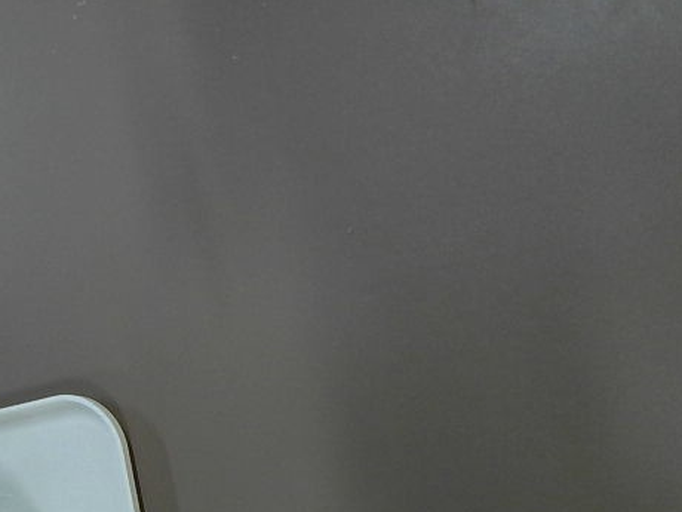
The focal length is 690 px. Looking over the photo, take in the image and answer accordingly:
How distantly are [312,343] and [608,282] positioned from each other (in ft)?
0.447

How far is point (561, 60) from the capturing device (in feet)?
1.015

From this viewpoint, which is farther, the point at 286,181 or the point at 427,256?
the point at 286,181

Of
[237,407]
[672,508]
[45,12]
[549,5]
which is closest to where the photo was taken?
[672,508]

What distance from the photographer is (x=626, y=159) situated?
30.0 centimetres

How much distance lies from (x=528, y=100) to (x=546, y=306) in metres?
0.092

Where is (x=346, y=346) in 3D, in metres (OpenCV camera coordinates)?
(0.002, 0.043, 0.327)

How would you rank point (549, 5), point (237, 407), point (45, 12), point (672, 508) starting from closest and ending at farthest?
point (672, 508) → point (549, 5) → point (237, 407) → point (45, 12)

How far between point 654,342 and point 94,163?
29.1cm

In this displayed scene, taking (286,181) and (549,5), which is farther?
(286,181)

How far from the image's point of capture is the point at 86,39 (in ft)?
1.240

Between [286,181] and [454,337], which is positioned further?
[286,181]

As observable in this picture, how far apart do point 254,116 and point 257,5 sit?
56mm

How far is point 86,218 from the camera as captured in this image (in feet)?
1.218

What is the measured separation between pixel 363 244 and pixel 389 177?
34 mm

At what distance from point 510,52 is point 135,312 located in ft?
0.738

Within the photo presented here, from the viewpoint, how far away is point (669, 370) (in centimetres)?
29.0

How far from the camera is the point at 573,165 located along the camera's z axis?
0.305m

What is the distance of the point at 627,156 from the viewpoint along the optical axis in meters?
0.299

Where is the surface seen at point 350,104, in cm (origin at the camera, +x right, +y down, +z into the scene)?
(0.4, -7.3, 33.4)

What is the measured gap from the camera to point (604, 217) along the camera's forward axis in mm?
300

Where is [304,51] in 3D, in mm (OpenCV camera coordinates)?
(-18, -101, 343)

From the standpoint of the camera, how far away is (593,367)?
29.7 cm
